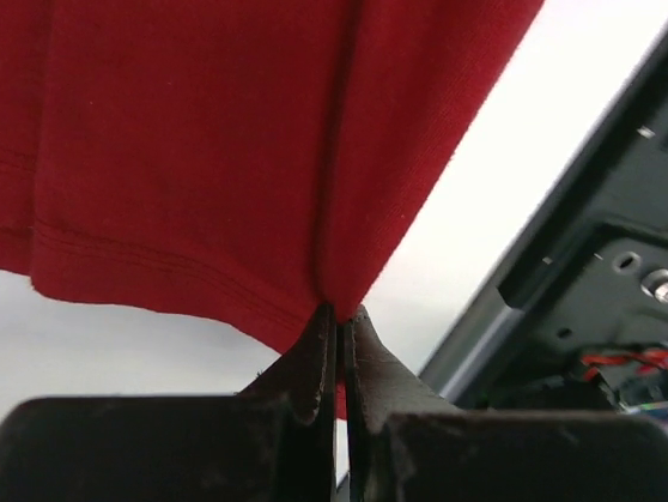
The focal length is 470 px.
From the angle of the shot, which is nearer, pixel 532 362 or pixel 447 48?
pixel 447 48

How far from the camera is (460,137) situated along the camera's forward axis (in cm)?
13.4

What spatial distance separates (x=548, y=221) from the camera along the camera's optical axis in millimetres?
179

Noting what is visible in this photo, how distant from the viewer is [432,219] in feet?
0.552

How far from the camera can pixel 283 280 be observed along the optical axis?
162mm

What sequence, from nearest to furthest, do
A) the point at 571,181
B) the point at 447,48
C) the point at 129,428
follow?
the point at 129,428 < the point at 447,48 < the point at 571,181

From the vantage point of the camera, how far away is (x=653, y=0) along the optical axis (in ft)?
0.431

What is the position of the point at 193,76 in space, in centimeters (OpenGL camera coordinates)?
(-4.0, 4.9, -13.2)

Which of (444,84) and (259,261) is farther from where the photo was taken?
(259,261)

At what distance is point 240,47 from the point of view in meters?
0.129

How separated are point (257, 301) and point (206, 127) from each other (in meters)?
0.062

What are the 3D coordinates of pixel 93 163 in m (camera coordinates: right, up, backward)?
(-0.073, 0.026, -0.142)

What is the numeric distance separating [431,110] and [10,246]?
0.143m

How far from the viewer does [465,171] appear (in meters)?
0.158

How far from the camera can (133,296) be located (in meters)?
0.169

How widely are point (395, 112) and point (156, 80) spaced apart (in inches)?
2.68

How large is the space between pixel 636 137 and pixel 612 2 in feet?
0.155

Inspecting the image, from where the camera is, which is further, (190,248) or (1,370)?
(1,370)

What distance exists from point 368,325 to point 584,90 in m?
0.101

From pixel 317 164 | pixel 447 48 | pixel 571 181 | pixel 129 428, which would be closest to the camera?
pixel 129 428

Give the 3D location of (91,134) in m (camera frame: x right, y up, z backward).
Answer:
(-0.071, 0.034, -0.138)

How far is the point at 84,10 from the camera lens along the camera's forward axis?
120 mm

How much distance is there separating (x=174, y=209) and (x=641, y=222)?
0.567 feet
